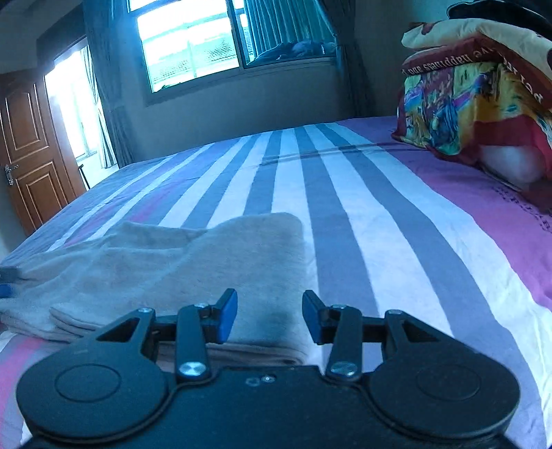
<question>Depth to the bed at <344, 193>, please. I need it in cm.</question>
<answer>41.2 cm.</answer>
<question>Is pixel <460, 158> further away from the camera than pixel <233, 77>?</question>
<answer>Nope.</answer>
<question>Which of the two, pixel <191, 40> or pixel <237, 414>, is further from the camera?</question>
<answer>Pixel <191, 40>.</answer>
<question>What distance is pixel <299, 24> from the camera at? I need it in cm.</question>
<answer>162.2 cm.</answer>
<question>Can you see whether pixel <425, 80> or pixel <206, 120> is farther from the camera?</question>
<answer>Pixel <206, 120>.</answer>
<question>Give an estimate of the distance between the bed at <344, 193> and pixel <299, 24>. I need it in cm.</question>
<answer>215.5 cm.</answer>
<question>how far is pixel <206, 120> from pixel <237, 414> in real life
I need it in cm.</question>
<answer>204.7 cm.</answer>
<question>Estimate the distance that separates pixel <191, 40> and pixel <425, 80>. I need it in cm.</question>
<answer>202.3 cm.</answer>
